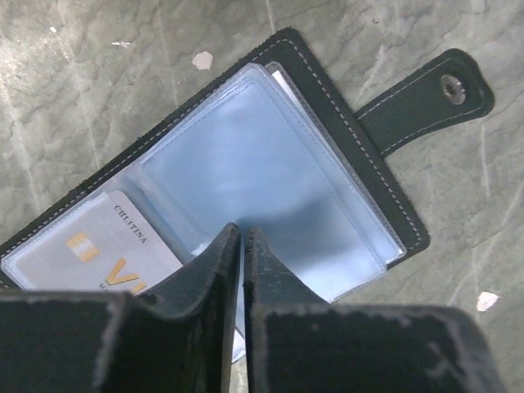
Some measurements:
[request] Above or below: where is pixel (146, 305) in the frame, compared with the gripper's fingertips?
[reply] Below.
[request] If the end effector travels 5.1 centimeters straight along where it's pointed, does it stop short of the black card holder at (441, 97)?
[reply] No.
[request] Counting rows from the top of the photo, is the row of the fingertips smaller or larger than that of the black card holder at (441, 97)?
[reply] Larger.
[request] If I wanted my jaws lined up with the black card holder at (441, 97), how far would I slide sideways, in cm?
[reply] right by 7.5
